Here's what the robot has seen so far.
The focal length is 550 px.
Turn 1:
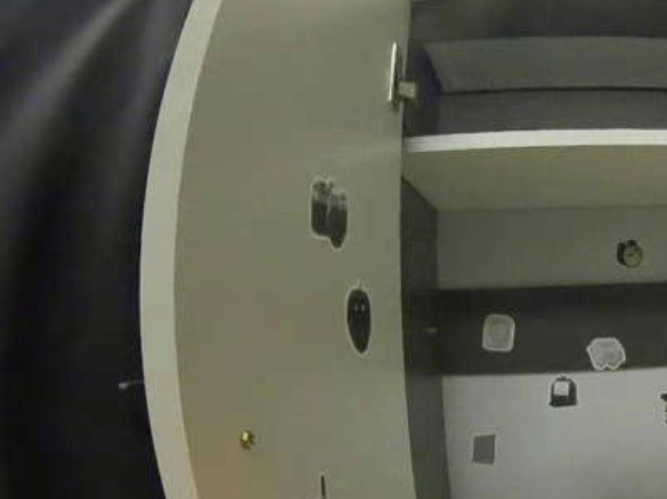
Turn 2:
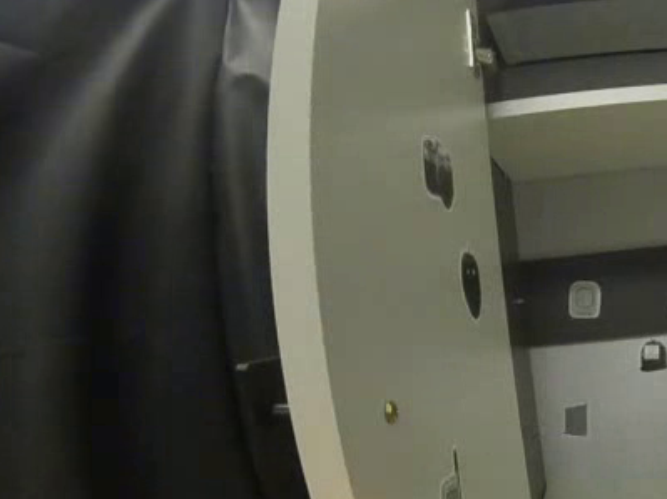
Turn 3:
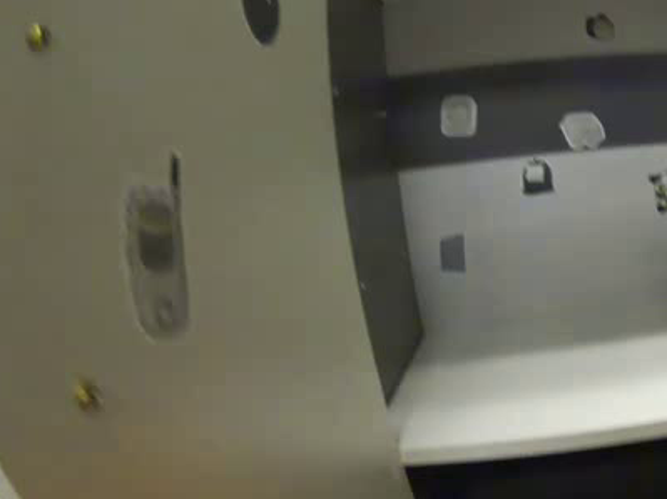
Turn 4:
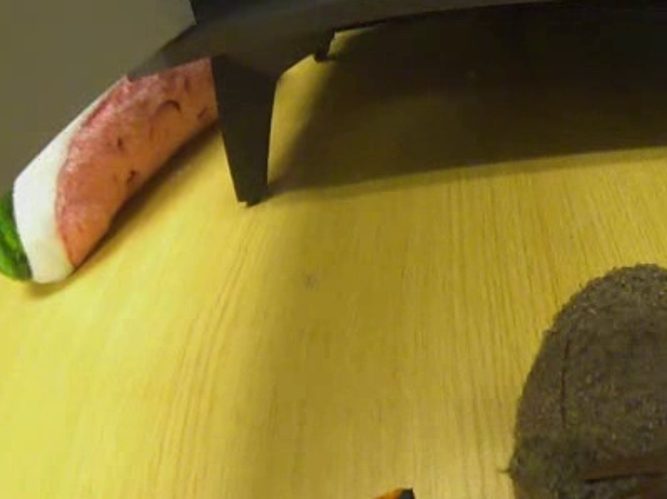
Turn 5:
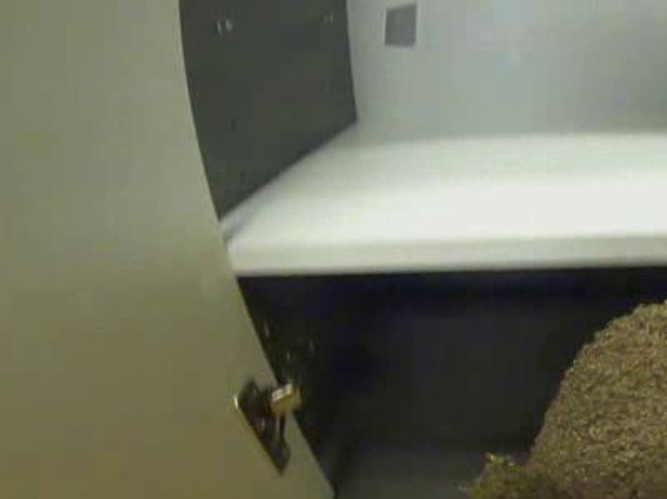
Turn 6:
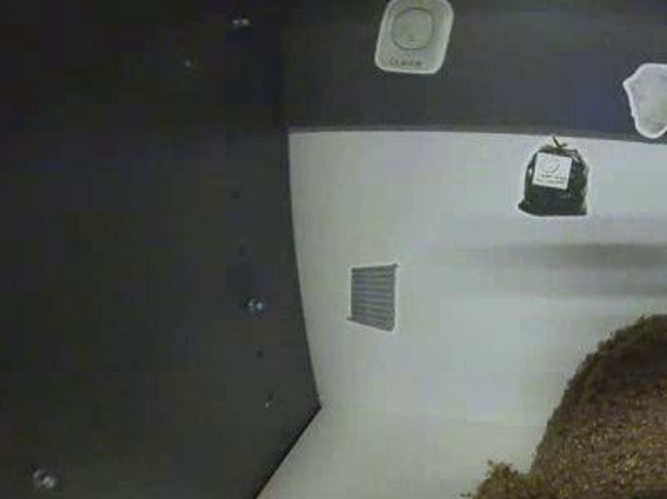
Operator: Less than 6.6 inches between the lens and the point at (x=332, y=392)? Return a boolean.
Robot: False
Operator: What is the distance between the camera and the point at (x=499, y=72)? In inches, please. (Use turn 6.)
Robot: 9.8 inches
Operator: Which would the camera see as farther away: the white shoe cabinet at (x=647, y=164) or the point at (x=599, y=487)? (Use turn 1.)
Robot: The point at (x=599, y=487)
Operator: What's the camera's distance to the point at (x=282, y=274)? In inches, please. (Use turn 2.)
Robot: 6.1 inches
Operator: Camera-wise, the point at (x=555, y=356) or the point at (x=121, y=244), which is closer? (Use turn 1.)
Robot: The point at (x=555, y=356)
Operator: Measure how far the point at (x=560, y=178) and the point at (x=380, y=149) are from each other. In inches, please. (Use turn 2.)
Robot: 17.6 inches
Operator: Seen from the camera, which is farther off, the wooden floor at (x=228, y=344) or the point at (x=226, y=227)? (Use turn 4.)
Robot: The point at (x=226, y=227)
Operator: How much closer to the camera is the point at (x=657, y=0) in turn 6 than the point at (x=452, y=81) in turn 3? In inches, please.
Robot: 12.7 inches
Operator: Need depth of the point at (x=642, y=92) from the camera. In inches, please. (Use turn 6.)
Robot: 8.7 inches
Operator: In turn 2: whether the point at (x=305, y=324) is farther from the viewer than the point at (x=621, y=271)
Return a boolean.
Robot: False
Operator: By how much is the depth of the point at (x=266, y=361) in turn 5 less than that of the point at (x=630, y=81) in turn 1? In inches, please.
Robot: 11.2 inches
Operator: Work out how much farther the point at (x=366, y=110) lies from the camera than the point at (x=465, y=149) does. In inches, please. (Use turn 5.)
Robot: 5.6 inches
